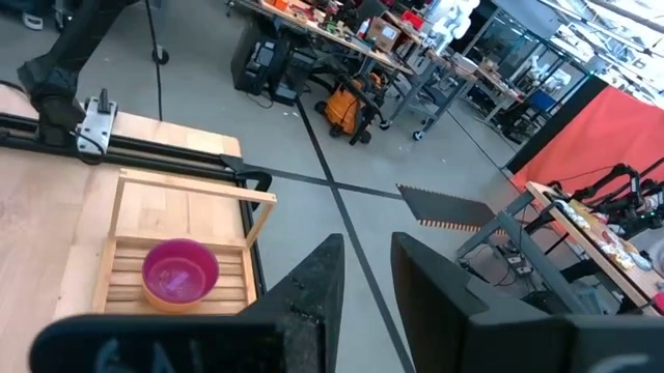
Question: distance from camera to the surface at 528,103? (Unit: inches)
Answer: approx. 215.1 in

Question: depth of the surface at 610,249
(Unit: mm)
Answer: approx. 2050 mm

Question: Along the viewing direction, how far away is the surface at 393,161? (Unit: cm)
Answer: approx. 335.7 cm

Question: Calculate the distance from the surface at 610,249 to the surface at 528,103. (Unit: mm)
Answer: approx. 4126 mm

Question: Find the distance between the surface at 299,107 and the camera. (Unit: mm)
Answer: approx. 3205 mm

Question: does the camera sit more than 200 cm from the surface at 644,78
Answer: yep

